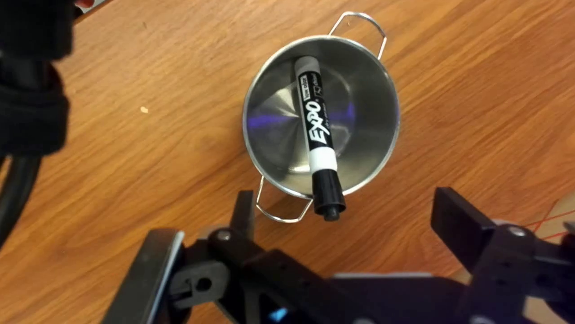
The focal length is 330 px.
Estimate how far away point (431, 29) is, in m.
0.260
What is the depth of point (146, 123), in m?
0.242
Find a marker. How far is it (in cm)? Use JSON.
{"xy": [326, 186], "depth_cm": 18.2}
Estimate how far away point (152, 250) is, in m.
0.099
